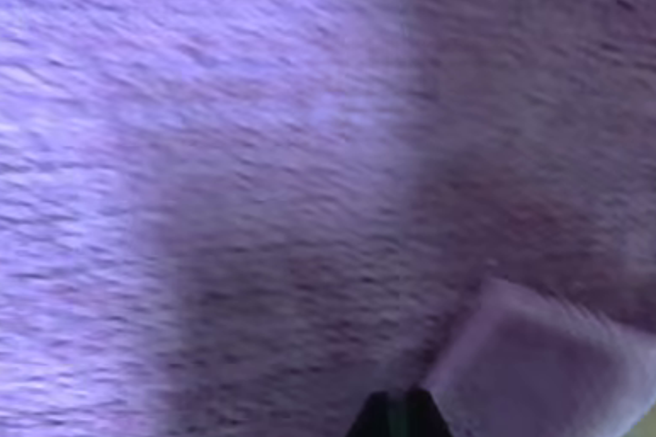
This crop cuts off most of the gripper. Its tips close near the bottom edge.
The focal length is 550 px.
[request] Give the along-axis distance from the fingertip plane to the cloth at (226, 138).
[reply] approximately 1.2 centimeters
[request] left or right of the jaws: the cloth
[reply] left
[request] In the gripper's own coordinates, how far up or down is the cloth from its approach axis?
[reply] up 4.9 centimeters
